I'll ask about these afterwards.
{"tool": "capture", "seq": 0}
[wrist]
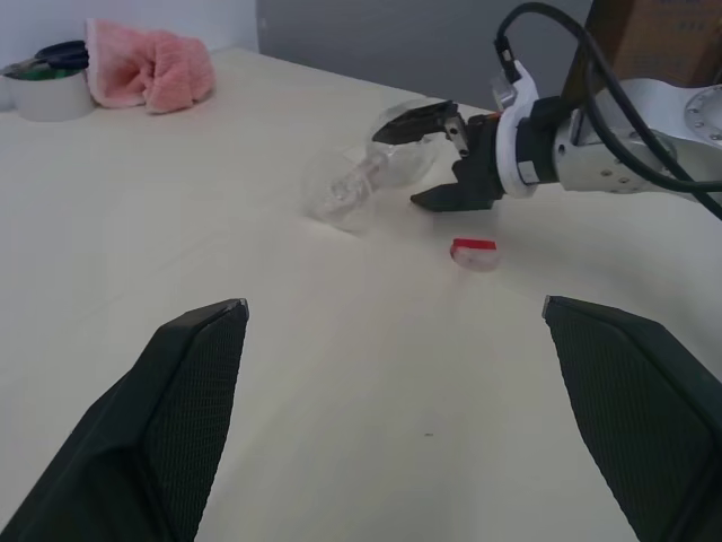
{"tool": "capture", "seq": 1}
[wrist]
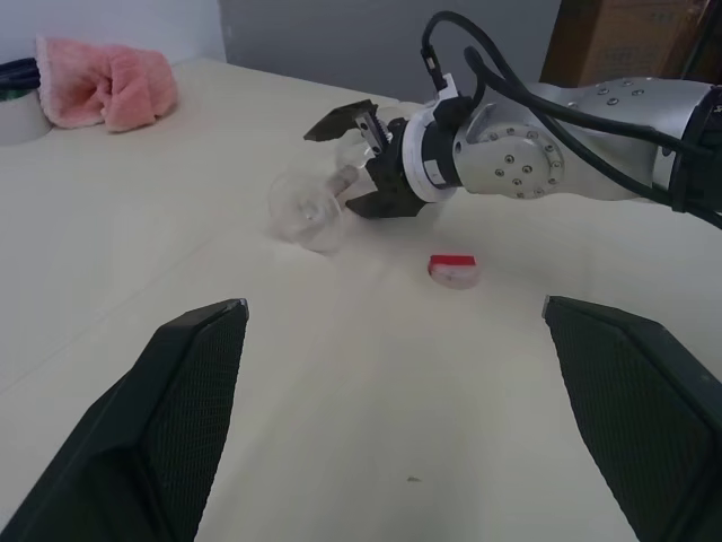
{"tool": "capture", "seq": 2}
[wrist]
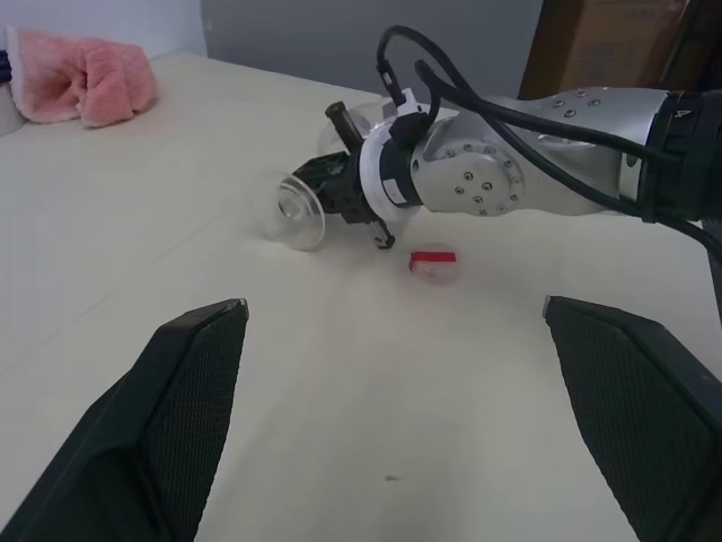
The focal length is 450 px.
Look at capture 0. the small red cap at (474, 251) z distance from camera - 363 millimetres
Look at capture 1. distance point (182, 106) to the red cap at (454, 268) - 484 millimetres
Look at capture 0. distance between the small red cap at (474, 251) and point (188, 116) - 407 millimetres
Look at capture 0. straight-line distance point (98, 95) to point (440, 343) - 510 millimetres
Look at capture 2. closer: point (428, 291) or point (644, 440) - Point (644, 440)
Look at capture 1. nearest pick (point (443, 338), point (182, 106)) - Point (443, 338)
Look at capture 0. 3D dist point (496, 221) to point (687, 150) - 171 millimetres
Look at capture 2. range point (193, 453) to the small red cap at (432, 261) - 268 millimetres
